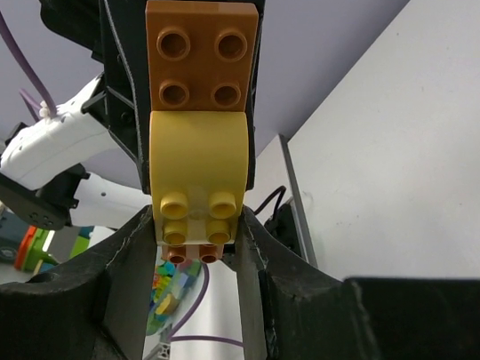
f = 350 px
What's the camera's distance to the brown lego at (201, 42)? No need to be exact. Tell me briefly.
Maybe 4 inches.

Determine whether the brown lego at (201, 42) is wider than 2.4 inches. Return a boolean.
false

